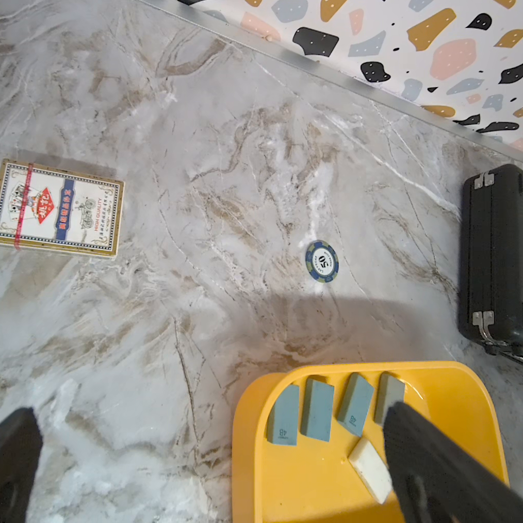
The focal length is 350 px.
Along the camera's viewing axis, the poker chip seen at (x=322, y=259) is 36 cm out.
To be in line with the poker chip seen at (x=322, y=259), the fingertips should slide 11 cm to the right.
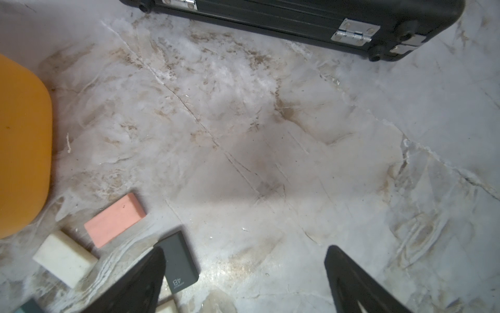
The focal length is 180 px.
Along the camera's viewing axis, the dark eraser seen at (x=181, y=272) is 16 cm out.
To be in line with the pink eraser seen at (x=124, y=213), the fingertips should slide 11 cm to the left.
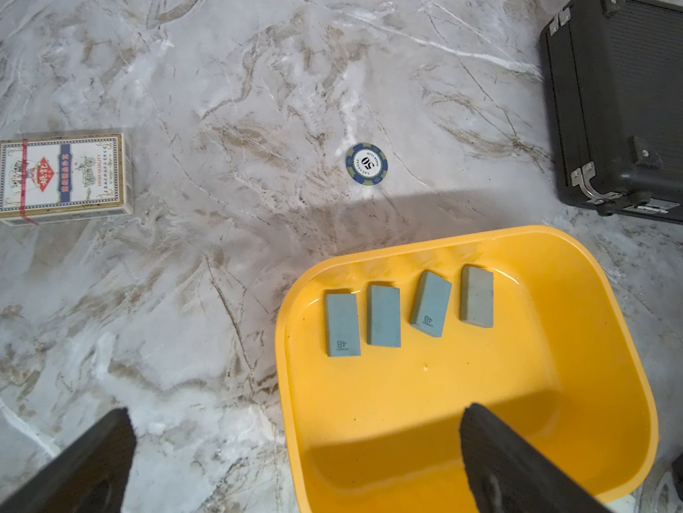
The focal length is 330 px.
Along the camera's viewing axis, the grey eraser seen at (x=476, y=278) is 28 cm out.
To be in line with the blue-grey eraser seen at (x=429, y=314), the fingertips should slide 11 cm to the right.
